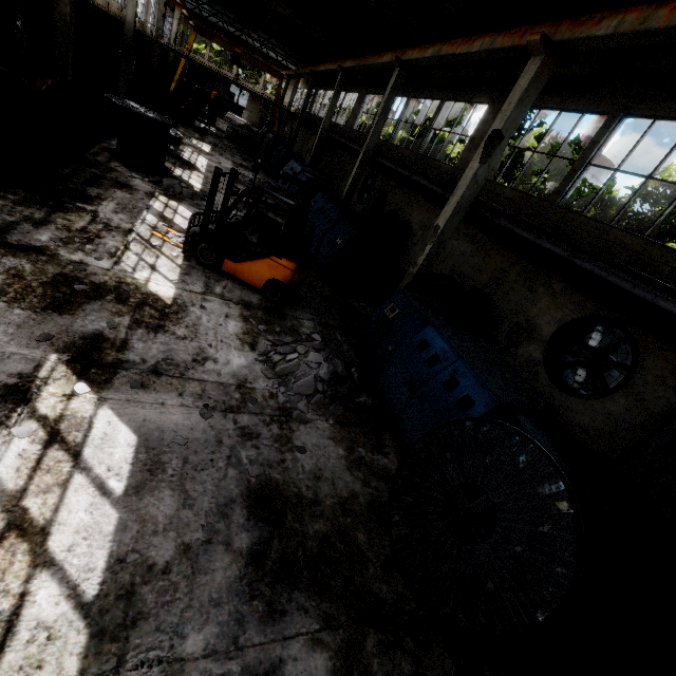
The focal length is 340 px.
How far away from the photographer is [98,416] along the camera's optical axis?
13.4ft

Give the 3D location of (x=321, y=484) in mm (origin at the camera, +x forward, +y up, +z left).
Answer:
(4656, -2015, 226)

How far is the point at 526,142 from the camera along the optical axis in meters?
21.8

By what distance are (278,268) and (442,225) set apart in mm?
5519

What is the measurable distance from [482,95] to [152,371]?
16.9 m

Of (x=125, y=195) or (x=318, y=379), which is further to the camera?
(x=125, y=195)

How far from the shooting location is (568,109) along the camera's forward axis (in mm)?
10773

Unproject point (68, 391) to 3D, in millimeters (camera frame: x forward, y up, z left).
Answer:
(4184, -660, 3340)

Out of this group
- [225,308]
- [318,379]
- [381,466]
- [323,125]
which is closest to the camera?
[381,466]

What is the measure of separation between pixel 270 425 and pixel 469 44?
13.4 m

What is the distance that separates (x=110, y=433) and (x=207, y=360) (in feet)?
6.30

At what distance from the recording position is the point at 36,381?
411 cm

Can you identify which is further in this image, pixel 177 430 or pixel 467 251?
pixel 467 251

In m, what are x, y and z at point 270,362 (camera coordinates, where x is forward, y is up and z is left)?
(6.31, -0.46, 1.25)

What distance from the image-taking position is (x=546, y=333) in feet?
32.4

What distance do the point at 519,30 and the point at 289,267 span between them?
30.0ft

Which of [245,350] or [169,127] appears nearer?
[245,350]

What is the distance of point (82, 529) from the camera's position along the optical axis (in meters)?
3.14

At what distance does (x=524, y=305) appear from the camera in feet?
35.0

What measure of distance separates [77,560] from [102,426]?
1482 millimetres

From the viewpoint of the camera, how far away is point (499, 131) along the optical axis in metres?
9.16

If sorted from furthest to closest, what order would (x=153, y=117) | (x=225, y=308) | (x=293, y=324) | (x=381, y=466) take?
1. (x=153, y=117)
2. (x=293, y=324)
3. (x=225, y=308)
4. (x=381, y=466)

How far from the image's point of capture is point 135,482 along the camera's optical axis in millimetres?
3668
